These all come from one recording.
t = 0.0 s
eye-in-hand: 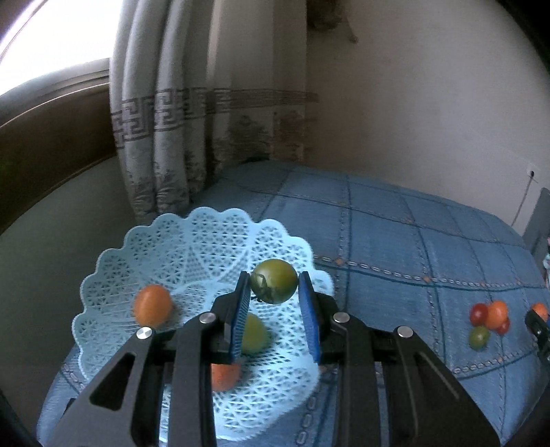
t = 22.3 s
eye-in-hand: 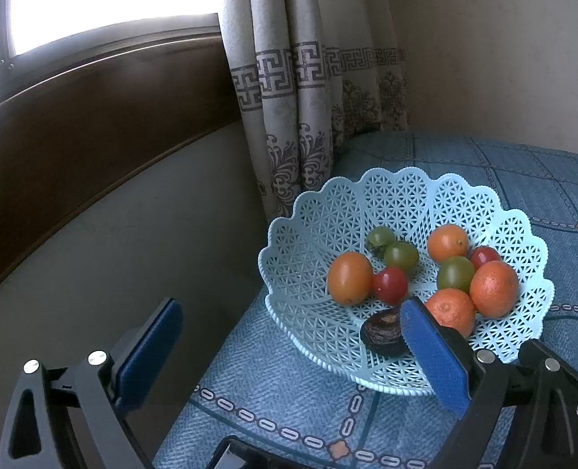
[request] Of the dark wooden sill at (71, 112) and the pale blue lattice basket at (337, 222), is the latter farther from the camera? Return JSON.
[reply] {"answer": true}
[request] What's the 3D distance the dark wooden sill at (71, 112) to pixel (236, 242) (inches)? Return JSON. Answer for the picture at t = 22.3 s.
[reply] {"answer_in": 9.6}
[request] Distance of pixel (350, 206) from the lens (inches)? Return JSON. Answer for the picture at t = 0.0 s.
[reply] {"answer_in": 13.4}
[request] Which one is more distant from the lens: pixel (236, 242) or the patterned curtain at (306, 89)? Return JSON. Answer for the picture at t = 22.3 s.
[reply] {"answer": "pixel (236, 242)"}
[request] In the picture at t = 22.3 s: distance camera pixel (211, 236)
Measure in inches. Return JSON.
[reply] {"answer_in": 12.0}
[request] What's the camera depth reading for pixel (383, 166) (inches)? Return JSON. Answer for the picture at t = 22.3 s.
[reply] {"answer_in": 14.4}
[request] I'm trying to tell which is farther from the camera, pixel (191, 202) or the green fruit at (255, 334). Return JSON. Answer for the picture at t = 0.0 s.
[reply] {"answer": "pixel (191, 202)"}
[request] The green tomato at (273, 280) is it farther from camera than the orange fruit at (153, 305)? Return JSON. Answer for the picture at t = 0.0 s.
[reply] {"answer": false}
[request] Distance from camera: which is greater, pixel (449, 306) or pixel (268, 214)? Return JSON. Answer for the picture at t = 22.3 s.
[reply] {"answer": "pixel (268, 214)"}
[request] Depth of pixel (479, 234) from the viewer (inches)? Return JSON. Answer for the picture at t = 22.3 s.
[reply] {"answer_in": 7.9}
